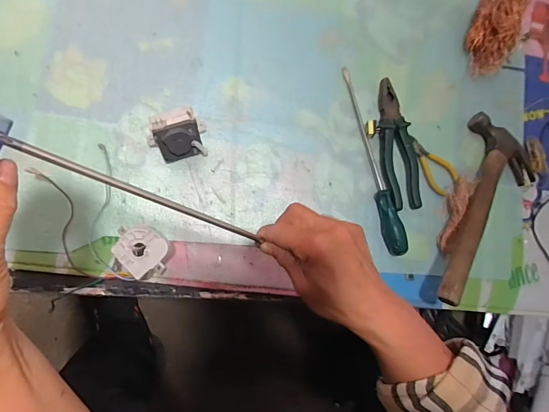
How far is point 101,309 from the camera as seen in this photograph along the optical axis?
70.2 cm

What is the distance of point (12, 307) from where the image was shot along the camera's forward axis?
28.44 inches

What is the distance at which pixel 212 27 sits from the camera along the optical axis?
53.6 centimetres

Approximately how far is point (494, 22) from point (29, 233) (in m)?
0.711

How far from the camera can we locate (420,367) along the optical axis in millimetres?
302

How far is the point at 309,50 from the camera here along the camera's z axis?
1.779ft

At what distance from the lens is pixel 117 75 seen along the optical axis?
516mm

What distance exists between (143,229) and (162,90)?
19.8 centimetres

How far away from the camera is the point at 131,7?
0.519m

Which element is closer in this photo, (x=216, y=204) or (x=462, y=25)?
(x=216, y=204)

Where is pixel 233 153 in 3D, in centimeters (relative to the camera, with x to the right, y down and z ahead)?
(-5.8, -7.5, 52.6)

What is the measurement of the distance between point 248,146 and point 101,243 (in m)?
0.237

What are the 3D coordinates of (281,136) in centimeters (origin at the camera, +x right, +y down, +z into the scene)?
(1.0, -9.8, 53.1)

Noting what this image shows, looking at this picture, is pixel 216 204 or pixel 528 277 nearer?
pixel 216 204

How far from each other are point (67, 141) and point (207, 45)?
232 mm

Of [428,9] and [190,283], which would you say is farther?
[428,9]

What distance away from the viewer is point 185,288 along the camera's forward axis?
506 millimetres

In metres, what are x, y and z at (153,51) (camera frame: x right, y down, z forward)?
(-0.169, -0.215, 0.523)

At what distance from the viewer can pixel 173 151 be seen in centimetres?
48.6

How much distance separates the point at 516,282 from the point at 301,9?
528 millimetres

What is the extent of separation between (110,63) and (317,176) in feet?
1.070
